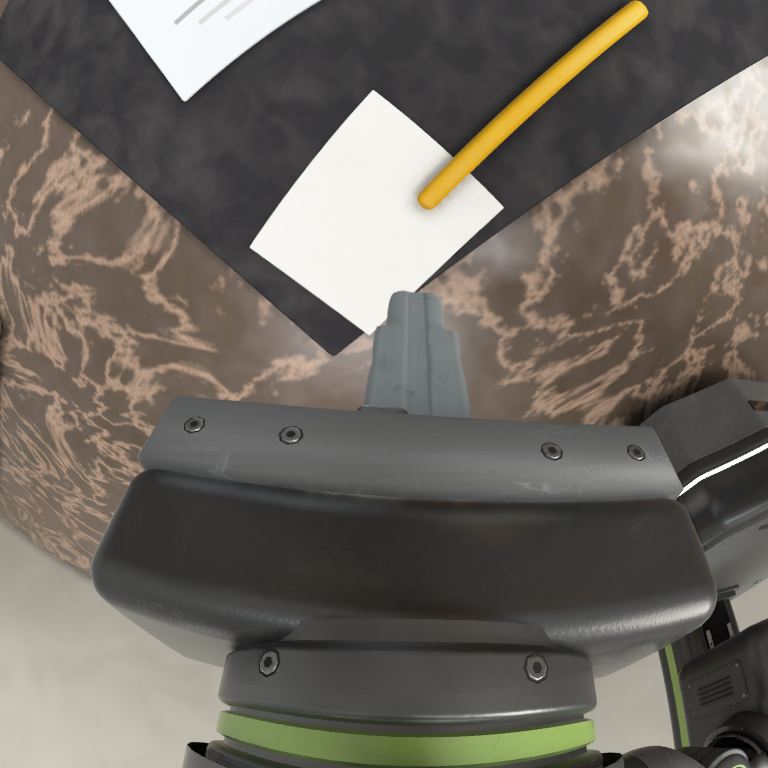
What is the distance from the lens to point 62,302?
0.48 meters

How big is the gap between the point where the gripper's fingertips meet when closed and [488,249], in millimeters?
305

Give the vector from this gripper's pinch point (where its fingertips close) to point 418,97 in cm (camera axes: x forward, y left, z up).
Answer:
(15.0, -2.1, 24.6)

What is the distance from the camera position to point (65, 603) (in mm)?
1263

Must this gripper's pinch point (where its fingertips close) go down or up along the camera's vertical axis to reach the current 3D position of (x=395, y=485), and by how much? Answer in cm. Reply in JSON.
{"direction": "down", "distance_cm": 4.6}

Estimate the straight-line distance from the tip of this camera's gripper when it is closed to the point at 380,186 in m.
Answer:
0.27

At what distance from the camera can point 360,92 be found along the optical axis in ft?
1.02

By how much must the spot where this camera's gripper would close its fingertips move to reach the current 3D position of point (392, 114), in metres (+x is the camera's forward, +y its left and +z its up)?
(0.161, 0.004, 0.231)

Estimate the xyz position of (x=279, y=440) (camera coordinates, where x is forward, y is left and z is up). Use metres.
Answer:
(0.072, 0.020, -0.011)

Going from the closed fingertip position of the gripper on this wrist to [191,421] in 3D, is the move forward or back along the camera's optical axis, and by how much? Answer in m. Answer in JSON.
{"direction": "back", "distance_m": 0.087}

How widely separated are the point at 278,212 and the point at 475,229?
0.21 metres

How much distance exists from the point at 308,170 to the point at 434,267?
0.17 m

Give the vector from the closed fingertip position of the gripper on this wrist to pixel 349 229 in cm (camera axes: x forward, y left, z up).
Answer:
(24.0, 4.9, 13.6)

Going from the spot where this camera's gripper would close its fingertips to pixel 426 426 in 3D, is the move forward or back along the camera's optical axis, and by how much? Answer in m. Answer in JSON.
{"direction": "back", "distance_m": 0.084}

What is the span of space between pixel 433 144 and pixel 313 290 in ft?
0.70

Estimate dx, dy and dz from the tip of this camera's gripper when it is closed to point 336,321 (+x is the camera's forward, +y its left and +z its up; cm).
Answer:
(31.5, 7.0, 4.7)

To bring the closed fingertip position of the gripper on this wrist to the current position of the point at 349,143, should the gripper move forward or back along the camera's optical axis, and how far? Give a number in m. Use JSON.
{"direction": "forward", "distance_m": 0.181}

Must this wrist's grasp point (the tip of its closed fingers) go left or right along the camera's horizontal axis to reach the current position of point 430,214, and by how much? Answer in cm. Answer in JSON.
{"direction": "right", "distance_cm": 3.6}

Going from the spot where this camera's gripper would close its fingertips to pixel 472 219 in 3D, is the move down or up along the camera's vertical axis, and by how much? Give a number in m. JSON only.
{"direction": "up", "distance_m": 0.144}

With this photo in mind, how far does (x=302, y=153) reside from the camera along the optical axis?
0.35 m
